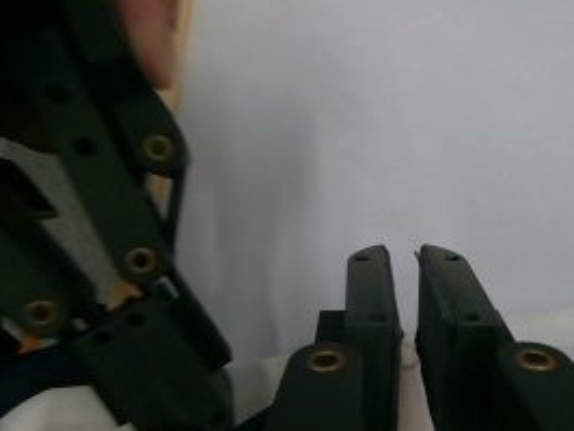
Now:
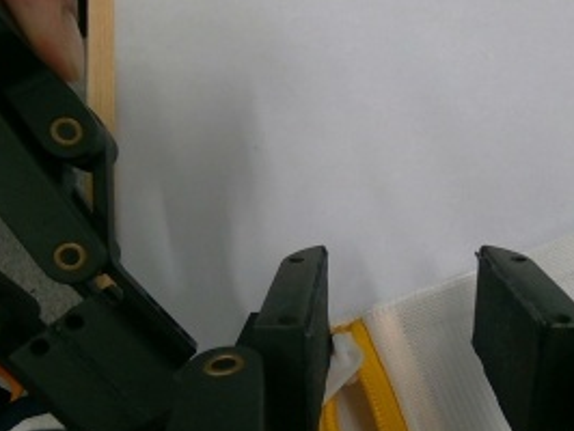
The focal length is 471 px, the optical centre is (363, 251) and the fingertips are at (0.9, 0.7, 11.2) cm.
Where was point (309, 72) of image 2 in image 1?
[365, 104]
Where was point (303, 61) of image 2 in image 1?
[361, 92]
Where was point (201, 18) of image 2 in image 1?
[272, 32]
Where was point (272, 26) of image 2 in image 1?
[337, 53]
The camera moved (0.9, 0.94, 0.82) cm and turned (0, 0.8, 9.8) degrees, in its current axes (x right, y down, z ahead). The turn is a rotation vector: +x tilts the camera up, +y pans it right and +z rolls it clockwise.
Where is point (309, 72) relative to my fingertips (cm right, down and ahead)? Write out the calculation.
Match in image 1: (365, 104)
Lens distortion: small
Without the rotation = (365, 104) rotated by (0, -0.8, -9.8) degrees = (333, 106)
Disparity in y = 106 − 72 = 34 px
Pixels from centre = 106 − 251 = -145 px
Depth = (focal length × move down − pixels from centre × move ahead) ÷ disparity = (471 × 0.94 − (-145) × 0.82) ÷ 34 = (442.74 − (-118.9)) ÷ 34 = 561.64 ÷ 34 = 16.5 cm
Right of the camera = (x − centre x) × depth ÷ focal length = (309 − 363) × 16.5 ÷ 471 = -1.9 cm
Down from the camera = (y − centre y) × depth ÷ focal length = (72 − 251) × 16.5 ÷ 471 = -6.3 cm
From the fingertips = (right, down, depth) − fingertips = (-1.9, -6.3, 16.5) − (0.9, 0.7, 11.2) = (-2.8, -7.0, 5.3) cm
Between the fingers? no
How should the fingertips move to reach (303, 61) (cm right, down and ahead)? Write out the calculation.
Match in image 1: (361, 92)
Lens distortion: small
Without the rotation = (361, 92) rotated by (0, -0.8, -9.8) degrees = (327, 95)
Disparity in y = 95 − 61 = 34 px
Pixels from centre = 95 − 251 = -156 px
Depth = (focal length × move down − pixels from centre × move ahead) ÷ disparity = (471 × 0.94 − (-156) × 0.82) ÷ 34 = (442.74 − (-127.92)) ÷ 34 = 570.66 ÷ 34 = 16.8 cm
Right of the camera = (x − centre x) × depth ÷ focal length = (303 − 363) × 16.8 ÷ 471 = -2.1 cm
Down from the camera = (y − centre y) × depth ÷ focal length = (61 − 251) × 16.8 ÷ 471 = -6.8 cm
From the fingertips = (right, down, depth) − fingertips = (-2.1, -6.8, 16.8) − (0.9, 0.7, 11.2) = (-3.0, -7.5, 5.6) cm
Between the fingers? no
